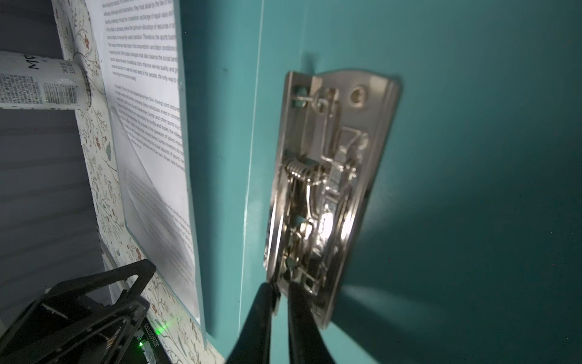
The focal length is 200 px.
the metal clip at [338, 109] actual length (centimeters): 8.9
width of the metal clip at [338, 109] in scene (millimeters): 34
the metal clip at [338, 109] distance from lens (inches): 2.6
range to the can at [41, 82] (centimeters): 23.2
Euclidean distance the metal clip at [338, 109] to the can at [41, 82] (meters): 0.344
